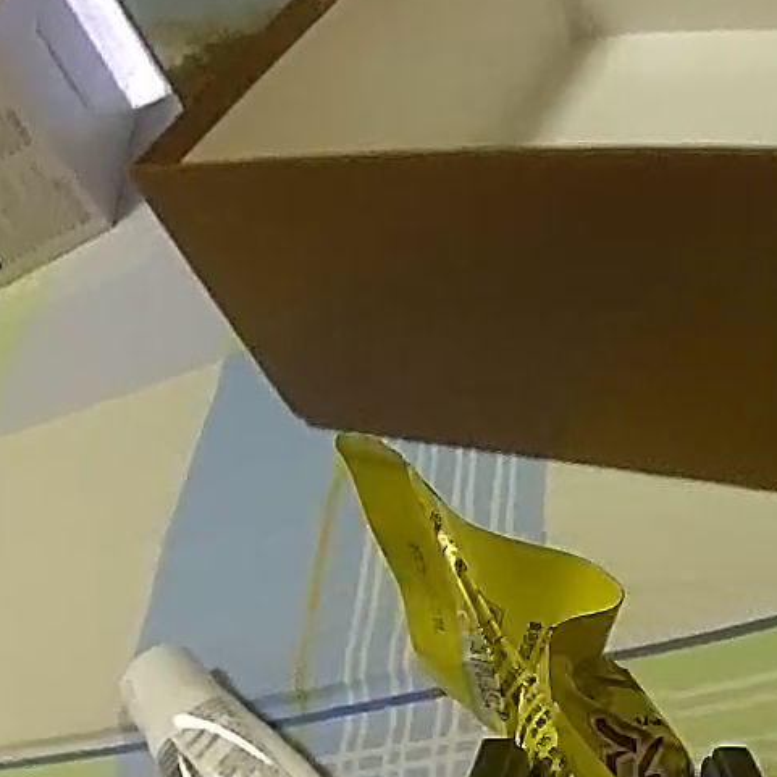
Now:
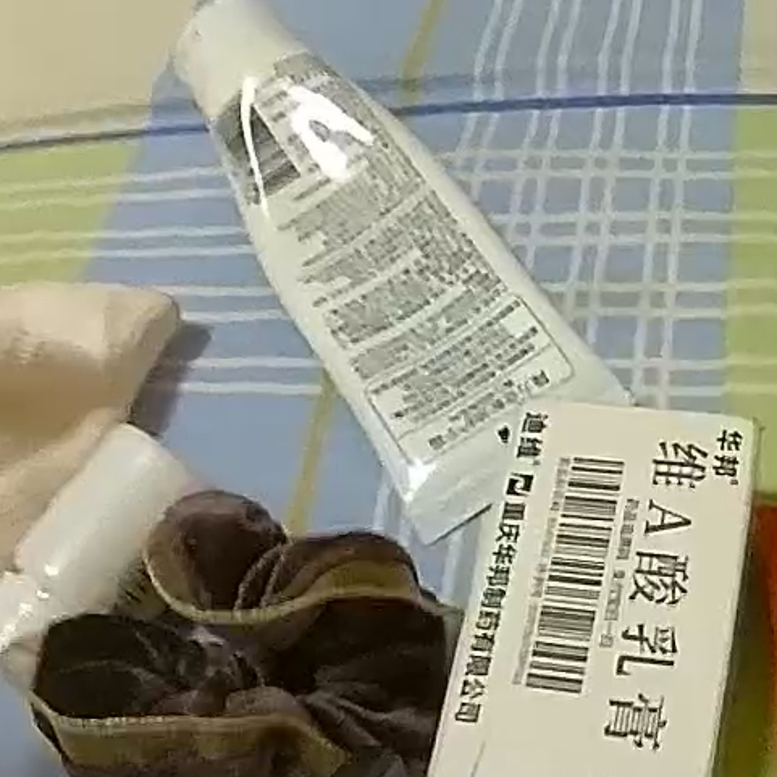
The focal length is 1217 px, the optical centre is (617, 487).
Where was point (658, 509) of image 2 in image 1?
out of view
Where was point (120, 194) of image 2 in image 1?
out of view
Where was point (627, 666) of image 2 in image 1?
out of view
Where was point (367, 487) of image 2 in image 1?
out of view
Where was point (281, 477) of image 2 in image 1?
out of view
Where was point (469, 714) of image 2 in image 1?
out of view
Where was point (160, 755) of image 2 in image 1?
out of view
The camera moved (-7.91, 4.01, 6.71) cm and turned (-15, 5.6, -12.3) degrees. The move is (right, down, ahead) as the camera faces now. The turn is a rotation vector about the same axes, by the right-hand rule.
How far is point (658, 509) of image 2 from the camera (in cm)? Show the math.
In image 1: out of view, so can't triangulate
Depth ≈ 17.8 cm
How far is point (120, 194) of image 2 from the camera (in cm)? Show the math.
In image 1: out of view, so can't triangulate
Depth ≈ 26.4 cm
